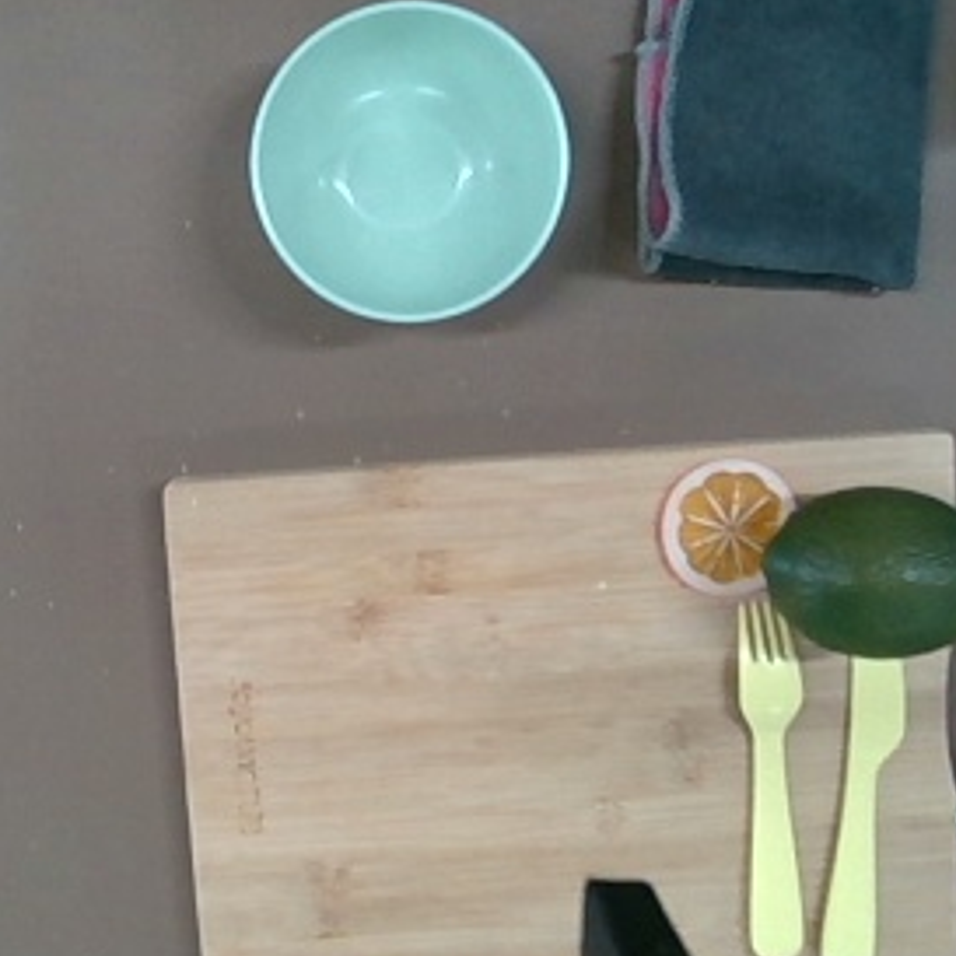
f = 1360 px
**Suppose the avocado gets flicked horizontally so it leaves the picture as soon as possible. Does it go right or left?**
right

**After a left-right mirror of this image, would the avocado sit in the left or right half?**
left

